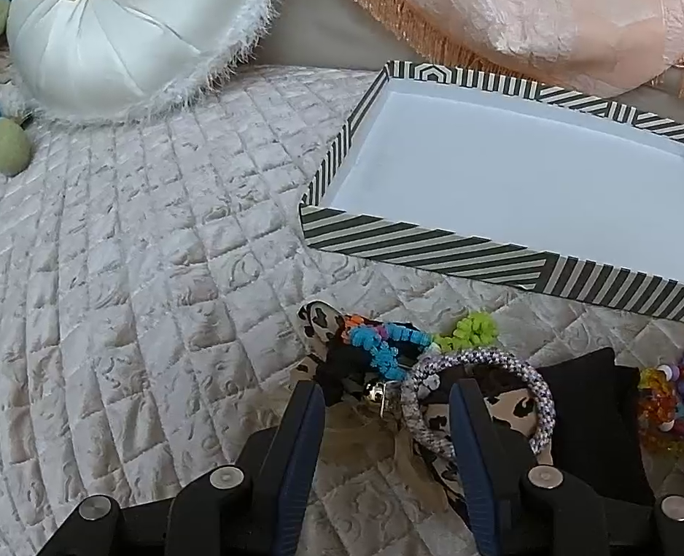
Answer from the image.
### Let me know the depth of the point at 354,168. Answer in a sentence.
The point at 354,168 has a depth from the camera of 33.7 cm.

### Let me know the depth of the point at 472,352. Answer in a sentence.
The point at 472,352 has a depth from the camera of 17.8 cm.

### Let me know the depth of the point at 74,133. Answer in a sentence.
The point at 74,133 has a depth from the camera of 44.4 cm.

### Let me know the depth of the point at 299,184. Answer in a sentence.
The point at 299,184 has a depth from the camera of 34.2 cm.

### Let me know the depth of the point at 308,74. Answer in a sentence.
The point at 308,74 has a depth from the camera of 50.0 cm.

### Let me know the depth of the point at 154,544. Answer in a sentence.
The point at 154,544 has a depth from the camera of 6.7 cm.

